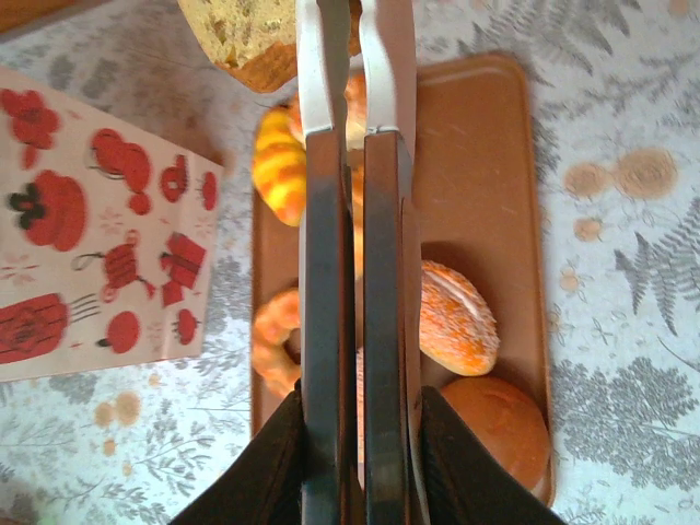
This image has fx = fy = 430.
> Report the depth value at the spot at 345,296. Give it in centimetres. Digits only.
8.4
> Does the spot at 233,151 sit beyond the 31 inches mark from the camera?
no
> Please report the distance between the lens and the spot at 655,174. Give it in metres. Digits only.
0.315
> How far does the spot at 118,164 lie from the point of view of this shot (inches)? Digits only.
13.7
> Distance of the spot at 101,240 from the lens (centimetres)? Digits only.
33.4
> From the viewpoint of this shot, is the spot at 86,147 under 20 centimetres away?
no
